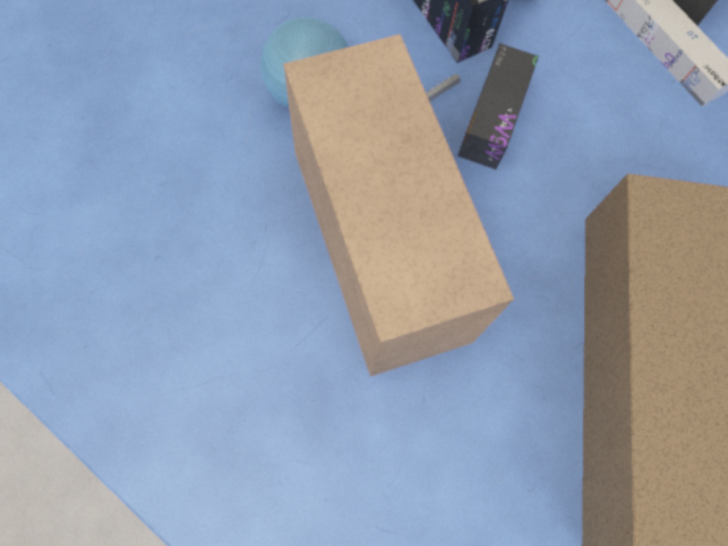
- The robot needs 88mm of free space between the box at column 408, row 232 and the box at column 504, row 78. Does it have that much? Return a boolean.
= false
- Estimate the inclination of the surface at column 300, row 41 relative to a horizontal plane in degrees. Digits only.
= 9
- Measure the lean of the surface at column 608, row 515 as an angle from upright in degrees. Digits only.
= 0
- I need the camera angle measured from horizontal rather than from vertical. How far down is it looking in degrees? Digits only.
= 71
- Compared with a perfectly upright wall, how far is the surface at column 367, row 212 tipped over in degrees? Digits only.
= 90
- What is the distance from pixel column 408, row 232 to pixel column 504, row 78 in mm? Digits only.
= 186
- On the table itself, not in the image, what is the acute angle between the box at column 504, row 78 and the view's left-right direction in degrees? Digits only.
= 69
